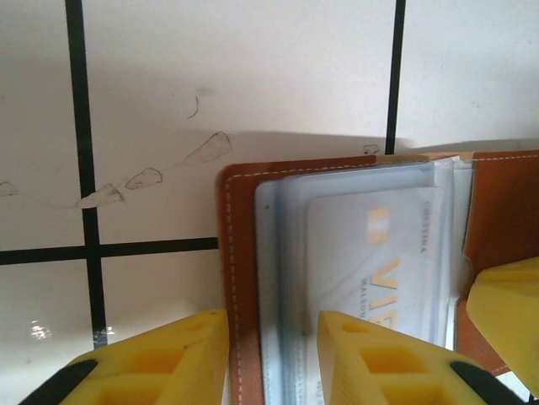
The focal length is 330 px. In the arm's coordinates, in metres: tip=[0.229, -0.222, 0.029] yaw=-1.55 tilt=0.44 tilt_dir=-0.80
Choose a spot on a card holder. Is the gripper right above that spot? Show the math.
Card holder: pixel (500, 186)
Going straight down, the gripper lands at: (265, 314)
Error right in the picture ≈ 0.103 m
Error up in the picture ≈ 0.035 m
Picture right, in the arm's axes = (cos(yaw), sin(yaw)) = (cos(-1.55), sin(-1.55)) = (0.021, -1.000)
Picture up, in the arm's axes = (-sin(yaw), cos(yaw)) = (1.000, 0.021)
Move = error right × picture right + error up × picture up = 0.103 × (0.021, -1.000) + 0.035 × (1.000, 0.021) = (0.037, -0.102) m
Target = tip + move = (0.229, -0.222) + (0.037, -0.102) = (0.266, -0.324) m
Length of the move = √(0.037² + (-0.102)²) = 0.109 m
Lined up (within 0.02 m)? 0.109 ≥ 0.02, so no
